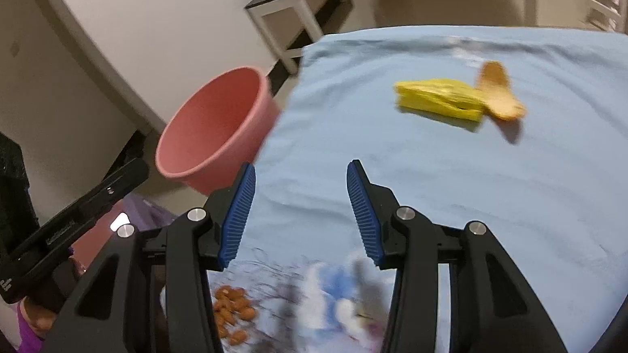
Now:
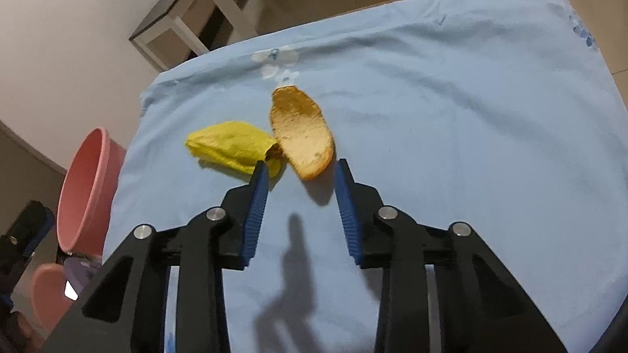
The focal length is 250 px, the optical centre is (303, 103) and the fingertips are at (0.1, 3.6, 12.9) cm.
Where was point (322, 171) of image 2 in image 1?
[517, 119]
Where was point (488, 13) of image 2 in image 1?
[596, 49]
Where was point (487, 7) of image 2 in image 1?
[595, 45]
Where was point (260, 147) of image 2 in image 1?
[477, 97]
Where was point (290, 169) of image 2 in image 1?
[489, 119]
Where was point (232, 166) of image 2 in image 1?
[444, 110]
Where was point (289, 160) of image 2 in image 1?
[491, 112]
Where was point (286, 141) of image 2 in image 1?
[488, 99]
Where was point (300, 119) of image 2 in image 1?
[496, 87]
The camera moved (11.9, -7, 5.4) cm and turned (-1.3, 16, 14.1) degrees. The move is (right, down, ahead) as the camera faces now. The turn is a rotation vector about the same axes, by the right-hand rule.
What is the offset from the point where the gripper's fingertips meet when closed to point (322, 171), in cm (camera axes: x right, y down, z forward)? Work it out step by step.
Same point in image 1: (517, 119)
Lens distortion: too large to triangulate
Estimated depth ≈ 14.4 cm
Right of the camera = (x - centre x) · depth / focal length = (322 - 303) · 14.4 / 250 = 1.1 cm
Down from the camera = (y - centre y) · depth / focal length = (171 - 103) · 14.4 / 250 = 3.9 cm
Offset = (right, down, depth) - fingertips = (1.1, 3.9, 14.4) - (0.1, 3.6, 12.9) = (1.0, 0.3, 1.5) cm
Between the fingers? maybe
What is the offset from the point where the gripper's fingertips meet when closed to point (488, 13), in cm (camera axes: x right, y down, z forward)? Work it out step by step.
Same point in image 1: (596, 49)
Lens distortion: too large to triangulate
Estimated depth ≈ 14.8 cm
Right of the camera ≈ 14.7 cm
Down from the camera ≈ -7.2 cm
Offset = (right, down, depth) - fingertips = (14.7, -7.2, 14.8) - (0.1, 3.6, 12.9) = (14.6, -10.8, 1.9) cm
Between the fingers? no
